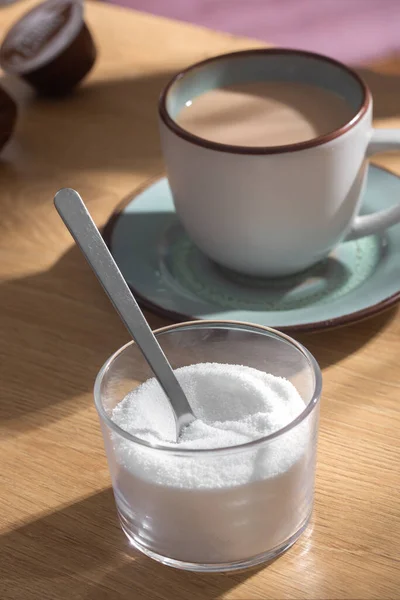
[request] How long is the brown rim of cup, measured along its longest visible side?
[reply] I'd guess 0.081 meters.
